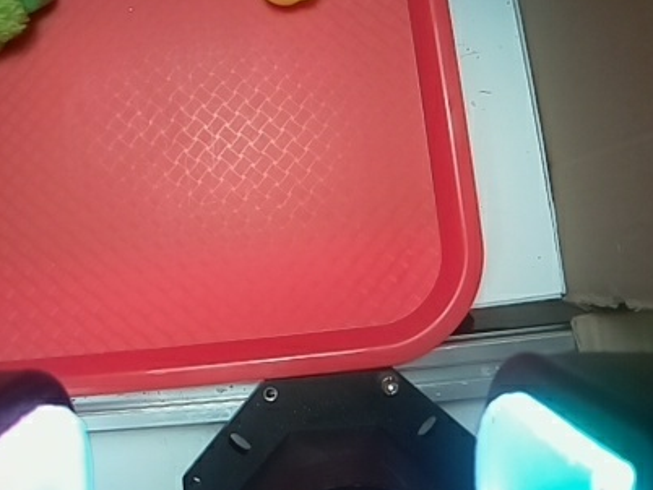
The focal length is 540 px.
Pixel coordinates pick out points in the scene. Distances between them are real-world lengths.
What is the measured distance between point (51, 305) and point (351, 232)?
0.559ft

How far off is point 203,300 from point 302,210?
7.3 cm

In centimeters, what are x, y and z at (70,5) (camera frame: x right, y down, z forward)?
(-14.6, -13.8, 28.3)

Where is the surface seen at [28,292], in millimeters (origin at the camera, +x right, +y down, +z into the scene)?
(-164, 27, 280)

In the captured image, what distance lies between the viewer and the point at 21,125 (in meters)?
0.28

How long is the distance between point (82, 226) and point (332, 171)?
0.14m

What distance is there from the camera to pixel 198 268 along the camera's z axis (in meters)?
0.29

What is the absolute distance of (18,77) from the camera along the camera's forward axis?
0.28 metres

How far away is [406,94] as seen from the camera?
303mm

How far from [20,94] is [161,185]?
0.10 meters

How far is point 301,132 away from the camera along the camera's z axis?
0.974 ft

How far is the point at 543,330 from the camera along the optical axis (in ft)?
1.04

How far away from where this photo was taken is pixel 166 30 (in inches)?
11.40

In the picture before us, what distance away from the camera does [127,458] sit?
0.966 feet

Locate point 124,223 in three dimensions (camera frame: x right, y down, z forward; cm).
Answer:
(-11.1, -1.2, 28.6)

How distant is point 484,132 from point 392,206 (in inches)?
2.77

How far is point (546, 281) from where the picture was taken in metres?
0.32

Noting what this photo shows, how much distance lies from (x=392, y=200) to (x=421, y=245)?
0.03 m
